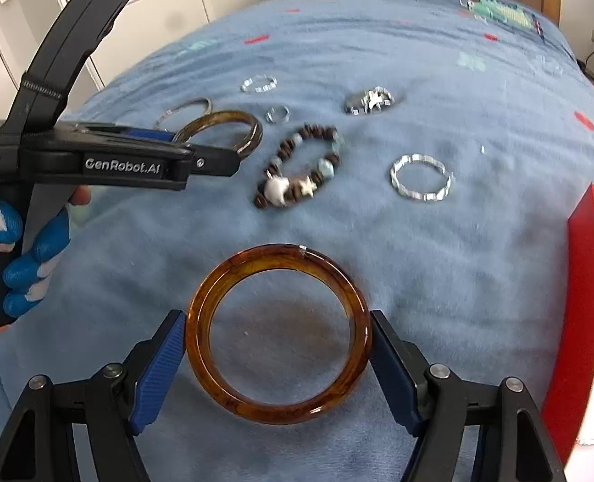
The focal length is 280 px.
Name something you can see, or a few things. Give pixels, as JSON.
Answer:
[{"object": "amber bangle", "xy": [201, 358]}]

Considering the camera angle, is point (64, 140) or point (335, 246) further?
point (335, 246)

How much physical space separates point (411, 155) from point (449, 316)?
0.367 feet

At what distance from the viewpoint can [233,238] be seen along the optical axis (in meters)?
0.16

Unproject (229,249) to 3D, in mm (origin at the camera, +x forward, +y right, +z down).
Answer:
(160, -39, 5)

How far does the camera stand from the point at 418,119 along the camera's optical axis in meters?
0.20

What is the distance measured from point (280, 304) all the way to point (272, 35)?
1.602 ft

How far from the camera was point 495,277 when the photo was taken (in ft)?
0.39

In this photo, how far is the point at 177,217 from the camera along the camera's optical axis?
18.2cm

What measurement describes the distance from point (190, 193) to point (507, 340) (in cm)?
21.7

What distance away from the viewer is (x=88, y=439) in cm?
9.7

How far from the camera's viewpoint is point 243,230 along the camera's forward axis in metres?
0.17

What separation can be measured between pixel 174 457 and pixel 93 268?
14.5cm

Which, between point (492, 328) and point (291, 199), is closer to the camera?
point (492, 328)

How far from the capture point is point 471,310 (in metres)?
0.11

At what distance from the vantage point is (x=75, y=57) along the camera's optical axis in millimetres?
75

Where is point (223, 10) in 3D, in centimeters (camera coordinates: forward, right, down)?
(114.6, -38.4, -129.5)

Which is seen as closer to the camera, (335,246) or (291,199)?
(335,246)
